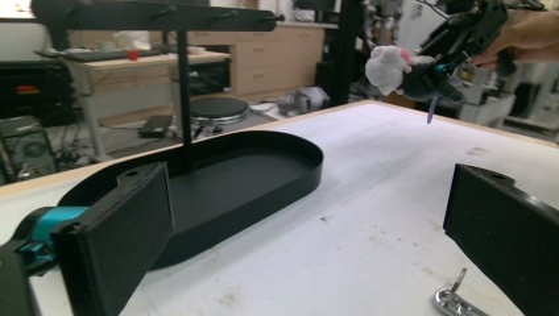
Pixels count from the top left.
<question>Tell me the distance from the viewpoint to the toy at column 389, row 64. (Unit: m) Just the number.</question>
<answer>0.360</answer>
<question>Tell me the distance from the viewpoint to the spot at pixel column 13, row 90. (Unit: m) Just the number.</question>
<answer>2.042</answer>
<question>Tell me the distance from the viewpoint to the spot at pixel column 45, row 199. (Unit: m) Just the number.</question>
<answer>0.307</answer>
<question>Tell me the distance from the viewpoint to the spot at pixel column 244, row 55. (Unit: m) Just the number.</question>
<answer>2.895</answer>
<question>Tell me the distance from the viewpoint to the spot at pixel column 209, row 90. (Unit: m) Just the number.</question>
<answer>2.813</answer>
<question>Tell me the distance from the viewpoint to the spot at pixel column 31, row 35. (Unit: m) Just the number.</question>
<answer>2.275</answer>
